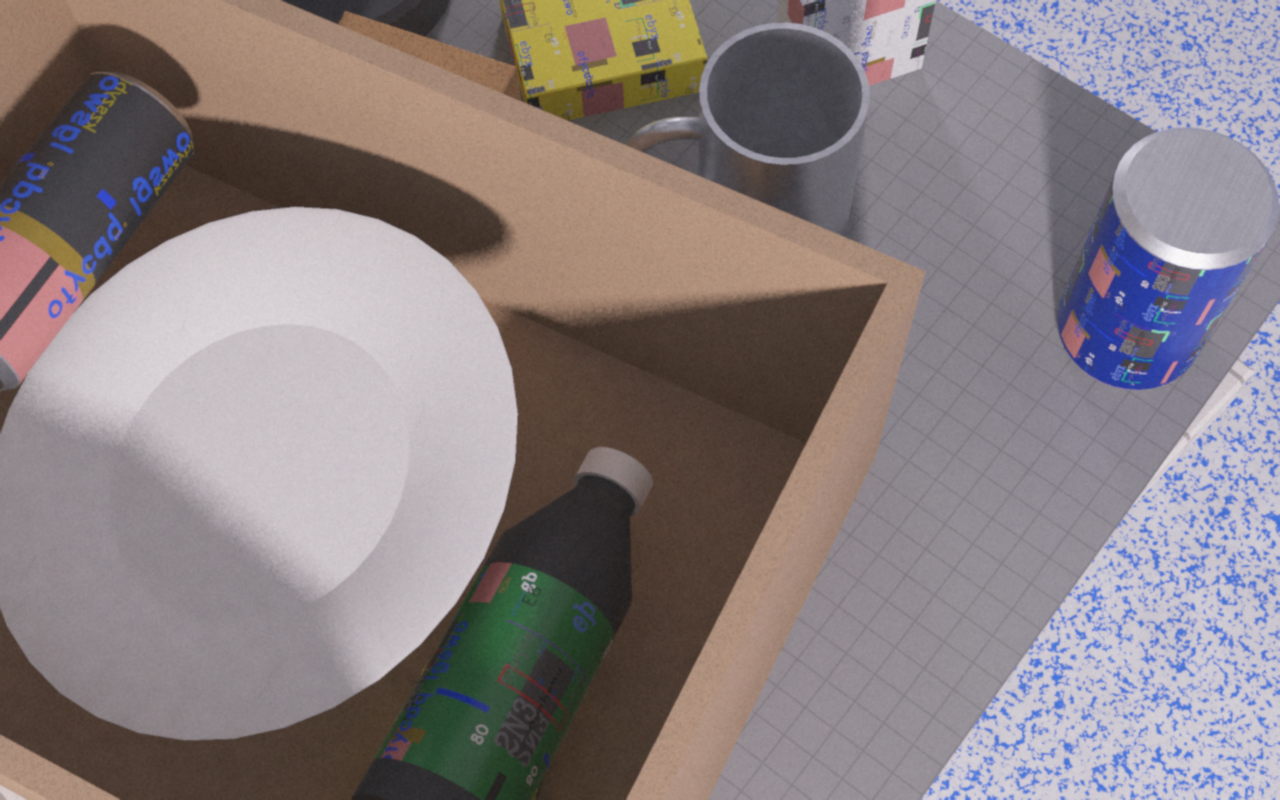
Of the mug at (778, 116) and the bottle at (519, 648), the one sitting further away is the mug.
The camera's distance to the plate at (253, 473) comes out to 26.7 in.
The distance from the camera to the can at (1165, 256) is 27.0 in.
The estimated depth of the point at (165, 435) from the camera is 27.3 in.
